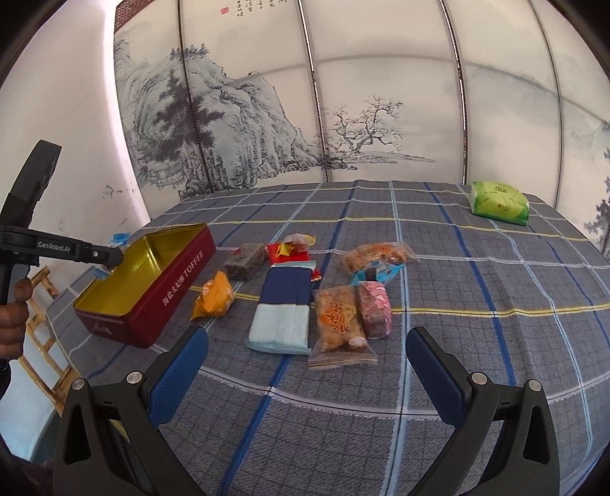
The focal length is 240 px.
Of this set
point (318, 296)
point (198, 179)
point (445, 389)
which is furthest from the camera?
point (198, 179)

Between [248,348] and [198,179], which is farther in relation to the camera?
[198,179]

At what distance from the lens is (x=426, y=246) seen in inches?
12.46

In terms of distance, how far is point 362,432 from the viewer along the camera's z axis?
5.06 inches

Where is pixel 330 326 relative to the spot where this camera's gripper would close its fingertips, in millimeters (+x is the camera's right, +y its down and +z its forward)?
(20, 23, 71)

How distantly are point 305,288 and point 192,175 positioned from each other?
0.91 meters

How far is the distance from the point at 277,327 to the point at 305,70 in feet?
2.65

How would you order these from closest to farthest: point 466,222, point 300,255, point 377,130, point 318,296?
point 318,296
point 300,255
point 466,222
point 377,130

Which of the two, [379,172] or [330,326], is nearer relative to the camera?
[330,326]

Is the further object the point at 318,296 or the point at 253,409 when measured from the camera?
the point at 318,296

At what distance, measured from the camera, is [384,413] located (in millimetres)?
139

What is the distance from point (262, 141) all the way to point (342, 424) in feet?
2.85

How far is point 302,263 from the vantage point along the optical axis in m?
0.29

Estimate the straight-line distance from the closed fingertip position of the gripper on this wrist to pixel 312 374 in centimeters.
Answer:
7.9

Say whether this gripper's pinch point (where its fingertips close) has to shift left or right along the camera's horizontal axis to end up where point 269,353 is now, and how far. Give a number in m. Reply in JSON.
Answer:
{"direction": "left", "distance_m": 0.035}

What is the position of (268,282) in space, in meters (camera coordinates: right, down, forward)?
(-0.043, 0.027, 0.261)

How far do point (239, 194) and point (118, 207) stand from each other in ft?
2.72

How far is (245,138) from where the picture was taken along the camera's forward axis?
78.2 cm

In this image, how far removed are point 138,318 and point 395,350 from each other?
10.49 inches

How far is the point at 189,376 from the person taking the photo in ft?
0.26

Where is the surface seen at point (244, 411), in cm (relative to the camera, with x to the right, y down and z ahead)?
(-4.9, 12.2, 15.4)

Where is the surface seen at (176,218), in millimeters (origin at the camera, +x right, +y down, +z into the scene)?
(-398, -123, 637)

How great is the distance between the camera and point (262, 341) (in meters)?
0.20

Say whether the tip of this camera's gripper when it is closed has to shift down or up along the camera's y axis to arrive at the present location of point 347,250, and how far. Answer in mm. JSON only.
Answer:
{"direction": "up", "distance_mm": 48}

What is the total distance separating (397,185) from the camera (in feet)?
1.94

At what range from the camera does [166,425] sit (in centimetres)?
13.7

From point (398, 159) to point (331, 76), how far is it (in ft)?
1.20
